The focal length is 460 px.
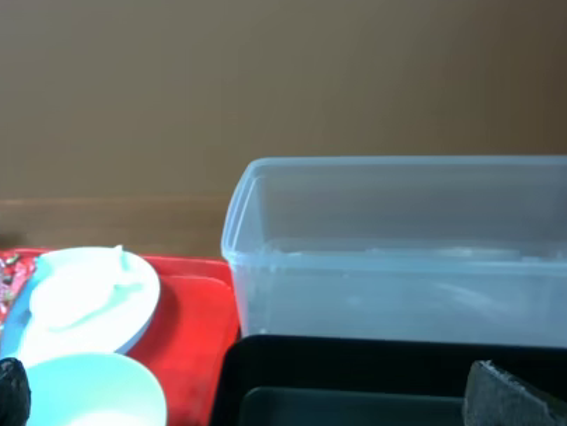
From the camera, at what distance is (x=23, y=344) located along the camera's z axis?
349mm

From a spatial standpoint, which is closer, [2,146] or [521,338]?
[521,338]

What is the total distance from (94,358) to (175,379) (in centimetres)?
6.7

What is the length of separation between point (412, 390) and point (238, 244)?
15.3 cm

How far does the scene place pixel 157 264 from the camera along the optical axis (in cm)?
44.6

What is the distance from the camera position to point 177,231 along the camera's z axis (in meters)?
0.53

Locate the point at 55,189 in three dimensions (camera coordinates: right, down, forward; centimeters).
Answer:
(-33.0, -3.4, 63.1)

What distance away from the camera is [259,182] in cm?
42.5

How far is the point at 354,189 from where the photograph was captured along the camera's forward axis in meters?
0.45

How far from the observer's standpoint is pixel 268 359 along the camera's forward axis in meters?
0.31

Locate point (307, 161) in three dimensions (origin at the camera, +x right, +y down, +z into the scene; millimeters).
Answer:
(22, -49, 439)

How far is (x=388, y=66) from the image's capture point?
1.839 feet

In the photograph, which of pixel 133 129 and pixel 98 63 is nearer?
pixel 98 63

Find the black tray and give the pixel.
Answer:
(363,400)

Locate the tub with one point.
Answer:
[462, 258]

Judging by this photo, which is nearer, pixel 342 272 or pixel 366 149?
pixel 342 272

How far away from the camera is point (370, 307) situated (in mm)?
296

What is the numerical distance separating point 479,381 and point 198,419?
0.806 ft

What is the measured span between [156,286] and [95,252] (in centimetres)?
9.3
